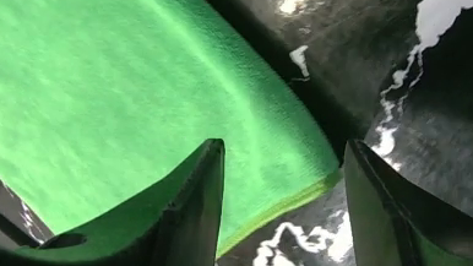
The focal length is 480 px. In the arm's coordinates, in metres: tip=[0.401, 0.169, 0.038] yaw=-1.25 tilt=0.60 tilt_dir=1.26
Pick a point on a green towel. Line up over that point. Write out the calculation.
Green towel: at (52, 39)
Where the gripper would land: (317, 110)
Offset right in the image ≈ -0.137 m
Offset up in the image ≈ -0.003 m
Image right, in the arm's axes = (cos(yaw), sin(yaw)) = (cos(-1.25), sin(-1.25)) = (0.315, -0.949)
Image up, in the arm's axes = (-sin(yaw), cos(yaw)) = (0.949, 0.315)
Move = offset right × image right + offset up × image up = -0.137 × (0.315, -0.949) + (-0.003) × (0.949, 0.315) = (-0.046, 0.129) m
Goal = tip + move = (0.401, 0.169) + (-0.046, 0.129) = (0.355, 0.298) m
Distance to move = √((-0.046)² + 0.129²) = 0.137 m
Lined up to begin with (within 0.02 m)? 0.137 ≥ 0.02, so no
